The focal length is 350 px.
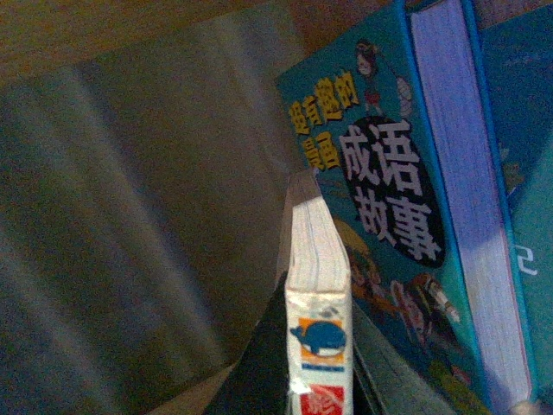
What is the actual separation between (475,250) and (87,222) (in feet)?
1.33

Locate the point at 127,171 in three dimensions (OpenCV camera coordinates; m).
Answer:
(-0.181, -0.049, 0.419)

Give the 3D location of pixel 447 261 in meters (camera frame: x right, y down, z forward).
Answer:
(0.089, 0.026, 0.179)

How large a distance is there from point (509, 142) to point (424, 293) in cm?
10.0

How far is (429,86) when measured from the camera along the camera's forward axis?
0.501 feet

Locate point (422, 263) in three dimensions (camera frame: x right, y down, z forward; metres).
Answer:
(0.086, 0.030, 0.202)

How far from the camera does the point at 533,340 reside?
0.662 feet

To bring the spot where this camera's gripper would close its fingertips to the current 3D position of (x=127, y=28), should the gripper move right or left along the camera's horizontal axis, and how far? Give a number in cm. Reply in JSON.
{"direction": "left", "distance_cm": 12.9}

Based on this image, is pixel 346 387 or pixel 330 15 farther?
pixel 330 15

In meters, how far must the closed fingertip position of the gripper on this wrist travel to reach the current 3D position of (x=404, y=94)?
0.11

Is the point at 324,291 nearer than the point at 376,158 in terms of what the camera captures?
Yes

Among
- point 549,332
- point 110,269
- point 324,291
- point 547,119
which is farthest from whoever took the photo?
point 110,269

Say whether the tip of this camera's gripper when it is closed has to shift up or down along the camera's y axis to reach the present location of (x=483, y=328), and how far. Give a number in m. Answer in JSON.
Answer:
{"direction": "down", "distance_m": 0.045}

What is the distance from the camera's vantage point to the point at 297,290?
6.4 centimetres

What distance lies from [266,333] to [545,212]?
0.519ft

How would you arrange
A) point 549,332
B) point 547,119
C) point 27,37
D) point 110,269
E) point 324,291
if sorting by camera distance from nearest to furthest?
1. point 324,291
2. point 547,119
3. point 549,332
4. point 27,37
5. point 110,269

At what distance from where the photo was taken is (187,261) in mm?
466

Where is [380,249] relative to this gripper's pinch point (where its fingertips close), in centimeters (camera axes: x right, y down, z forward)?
(6.5, 0.5, 14.2)

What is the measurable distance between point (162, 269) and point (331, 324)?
0.43m

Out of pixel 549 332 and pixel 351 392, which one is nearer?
pixel 351 392

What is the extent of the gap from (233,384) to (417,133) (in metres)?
0.14

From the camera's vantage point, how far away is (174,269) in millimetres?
461

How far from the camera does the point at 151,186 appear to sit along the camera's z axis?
0.43 meters

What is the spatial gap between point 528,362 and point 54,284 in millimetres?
467

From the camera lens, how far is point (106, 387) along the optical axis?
0.45 metres

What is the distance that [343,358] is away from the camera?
64 millimetres

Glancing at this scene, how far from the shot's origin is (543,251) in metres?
0.17
